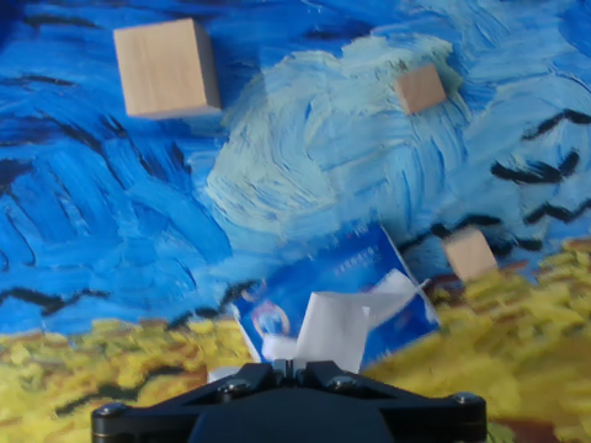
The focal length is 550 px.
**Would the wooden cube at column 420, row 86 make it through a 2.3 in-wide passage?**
yes

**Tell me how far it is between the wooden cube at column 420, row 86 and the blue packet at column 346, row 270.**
5.9 in

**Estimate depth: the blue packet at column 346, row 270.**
16.7 in

